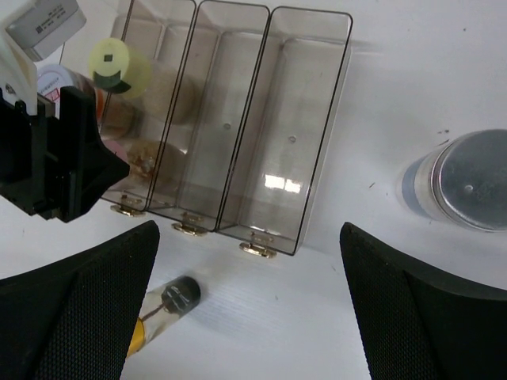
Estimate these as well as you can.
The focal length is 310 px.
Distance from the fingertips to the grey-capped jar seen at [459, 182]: 122 mm.
